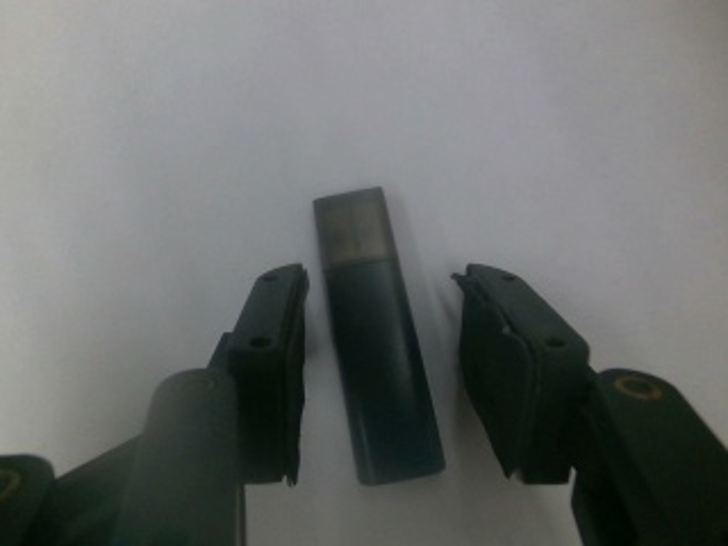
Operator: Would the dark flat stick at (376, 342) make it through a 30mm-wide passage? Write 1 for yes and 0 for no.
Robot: 1
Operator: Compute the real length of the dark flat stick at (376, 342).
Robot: Judging from the image, the dark flat stick at (376, 342) is about 61mm long.
